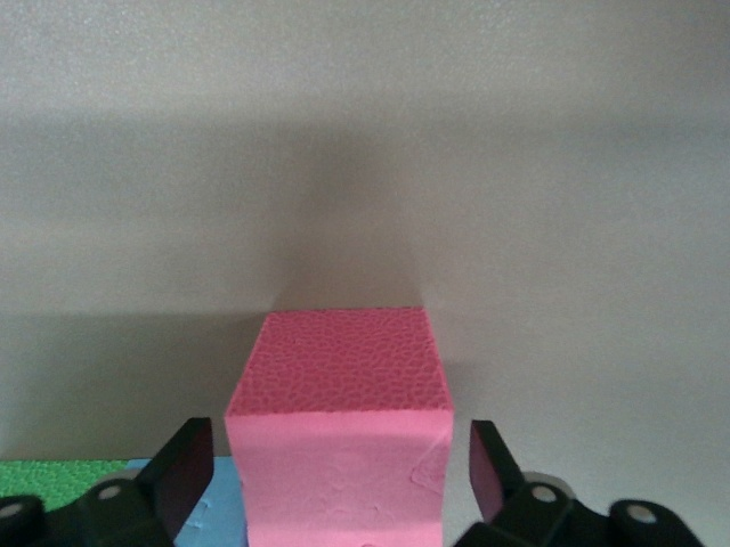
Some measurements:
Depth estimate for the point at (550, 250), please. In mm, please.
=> ~157 mm
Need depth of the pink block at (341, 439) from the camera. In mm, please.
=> ~112 mm
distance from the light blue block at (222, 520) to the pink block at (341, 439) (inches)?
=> ~3.5 in
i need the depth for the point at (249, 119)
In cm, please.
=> ~13.9 cm
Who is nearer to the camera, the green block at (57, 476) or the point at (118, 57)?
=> the point at (118, 57)
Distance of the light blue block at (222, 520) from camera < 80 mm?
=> no
